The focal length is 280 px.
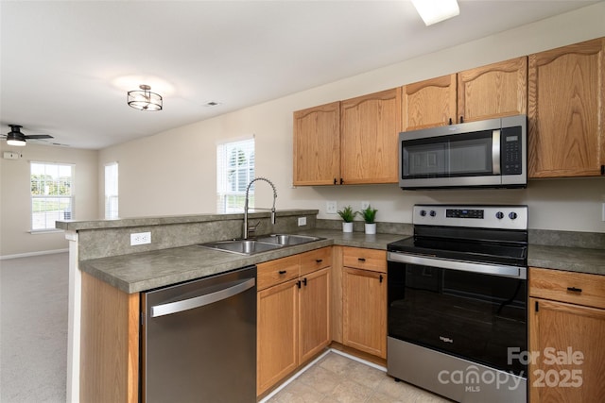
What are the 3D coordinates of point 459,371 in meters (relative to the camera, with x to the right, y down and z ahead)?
(0.97, 1.05, 1.72)

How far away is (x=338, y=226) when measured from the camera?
2975mm

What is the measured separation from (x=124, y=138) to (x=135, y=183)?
0.97 meters

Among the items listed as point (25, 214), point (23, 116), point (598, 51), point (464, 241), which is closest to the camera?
point (598, 51)

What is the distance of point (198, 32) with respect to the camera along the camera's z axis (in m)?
2.15

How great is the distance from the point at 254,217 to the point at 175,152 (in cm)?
344

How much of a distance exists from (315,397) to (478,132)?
2053mm

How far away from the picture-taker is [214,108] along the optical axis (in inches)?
156

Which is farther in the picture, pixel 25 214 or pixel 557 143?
pixel 25 214

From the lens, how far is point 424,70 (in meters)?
2.51

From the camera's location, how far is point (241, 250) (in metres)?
2.21

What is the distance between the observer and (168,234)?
185 centimetres

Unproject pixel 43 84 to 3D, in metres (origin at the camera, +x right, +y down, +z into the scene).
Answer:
(-2.86, -1.29, 3.09)

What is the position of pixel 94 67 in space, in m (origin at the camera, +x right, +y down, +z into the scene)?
(-2.00, -1.29, 2.70)

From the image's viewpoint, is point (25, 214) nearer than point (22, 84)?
No

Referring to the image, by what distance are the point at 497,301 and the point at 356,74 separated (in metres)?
2.35

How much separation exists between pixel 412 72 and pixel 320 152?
1.10m

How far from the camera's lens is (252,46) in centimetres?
235

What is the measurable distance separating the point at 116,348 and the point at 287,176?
2.55 m

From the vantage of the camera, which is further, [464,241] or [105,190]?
[105,190]

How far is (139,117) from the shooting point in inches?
174

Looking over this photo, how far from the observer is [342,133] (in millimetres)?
2557

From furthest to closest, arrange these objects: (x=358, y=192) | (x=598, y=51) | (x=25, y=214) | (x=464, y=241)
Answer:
(x=25, y=214)
(x=358, y=192)
(x=464, y=241)
(x=598, y=51)
